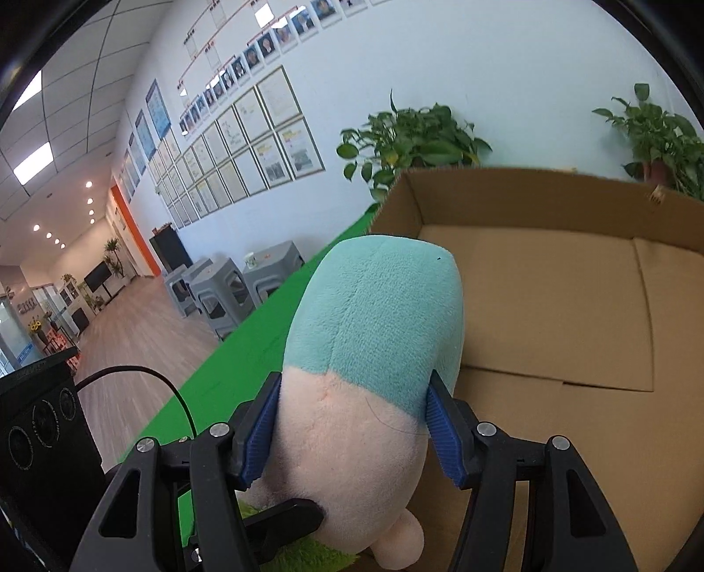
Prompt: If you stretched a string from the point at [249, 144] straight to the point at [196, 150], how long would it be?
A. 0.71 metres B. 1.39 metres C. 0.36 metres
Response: A

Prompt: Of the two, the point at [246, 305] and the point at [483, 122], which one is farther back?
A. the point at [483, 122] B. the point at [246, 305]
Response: B

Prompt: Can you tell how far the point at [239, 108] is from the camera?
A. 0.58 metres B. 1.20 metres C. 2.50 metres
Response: B

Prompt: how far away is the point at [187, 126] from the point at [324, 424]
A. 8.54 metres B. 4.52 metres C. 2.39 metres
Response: C

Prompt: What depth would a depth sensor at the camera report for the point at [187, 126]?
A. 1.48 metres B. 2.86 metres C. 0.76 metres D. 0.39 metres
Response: A

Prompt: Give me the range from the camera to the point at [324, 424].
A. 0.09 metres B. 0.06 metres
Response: A

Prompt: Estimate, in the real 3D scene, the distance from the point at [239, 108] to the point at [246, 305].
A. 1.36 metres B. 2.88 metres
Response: A

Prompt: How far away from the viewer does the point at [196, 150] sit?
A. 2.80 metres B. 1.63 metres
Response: B

